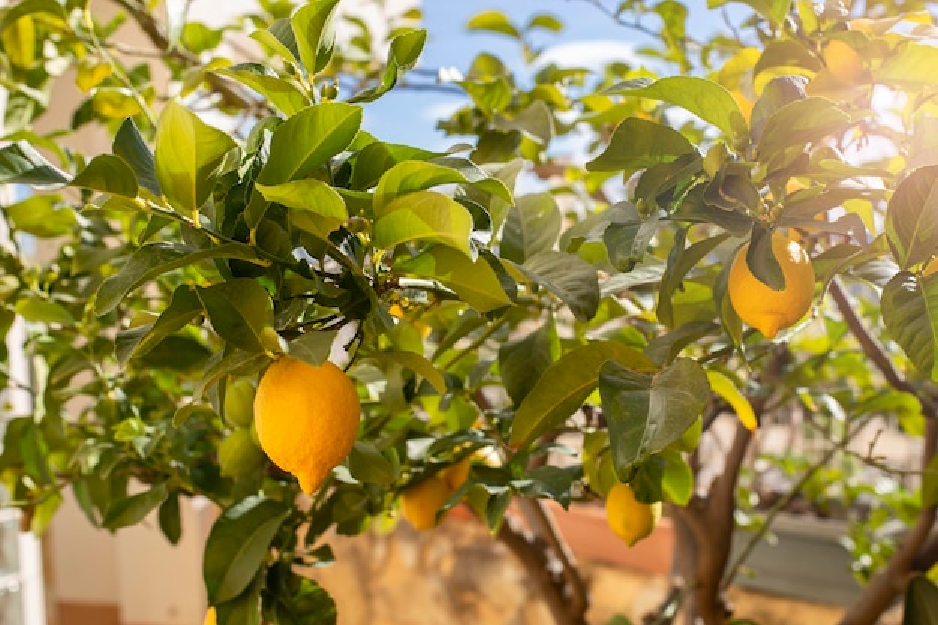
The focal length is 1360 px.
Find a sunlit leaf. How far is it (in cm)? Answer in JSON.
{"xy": [570, 387], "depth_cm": 100.1}
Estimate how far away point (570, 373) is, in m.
1.000
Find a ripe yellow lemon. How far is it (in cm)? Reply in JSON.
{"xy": [306, 418], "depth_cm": 88.4}
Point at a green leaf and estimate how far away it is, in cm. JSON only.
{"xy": [158, 267], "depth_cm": 85.0}
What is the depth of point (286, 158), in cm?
87.2
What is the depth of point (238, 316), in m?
0.863
